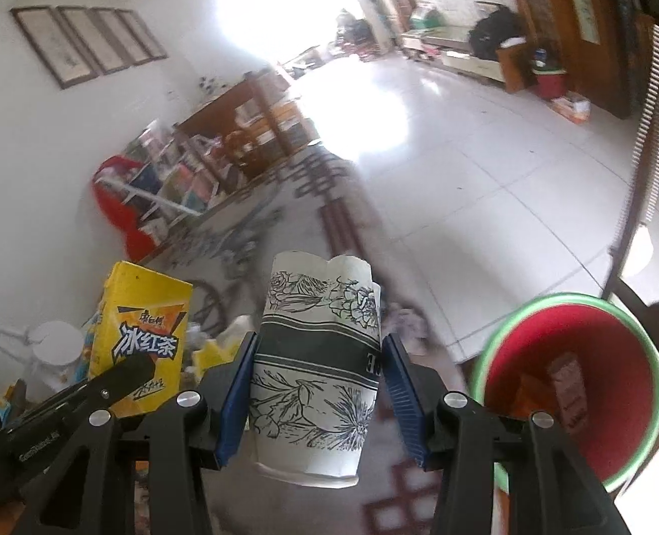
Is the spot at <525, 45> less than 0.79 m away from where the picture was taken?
nope
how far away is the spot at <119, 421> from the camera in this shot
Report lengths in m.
0.061 m
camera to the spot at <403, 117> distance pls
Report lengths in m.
2.183 m
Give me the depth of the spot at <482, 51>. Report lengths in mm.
1701 mm
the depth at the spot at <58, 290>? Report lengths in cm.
69.7 cm
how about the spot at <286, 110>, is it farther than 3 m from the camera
nope
